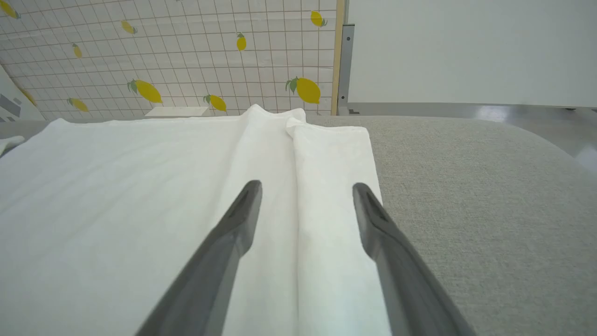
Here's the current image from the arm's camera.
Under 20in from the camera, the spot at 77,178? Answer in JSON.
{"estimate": true}
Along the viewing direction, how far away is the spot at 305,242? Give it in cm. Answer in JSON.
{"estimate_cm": 15.3}
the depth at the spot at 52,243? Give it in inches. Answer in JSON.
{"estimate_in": 6.4}
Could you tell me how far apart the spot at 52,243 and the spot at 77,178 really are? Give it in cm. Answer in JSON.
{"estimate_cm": 7.9}
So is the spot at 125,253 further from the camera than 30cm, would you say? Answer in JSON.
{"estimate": false}
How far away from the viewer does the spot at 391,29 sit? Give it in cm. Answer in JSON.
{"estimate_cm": 78.3}
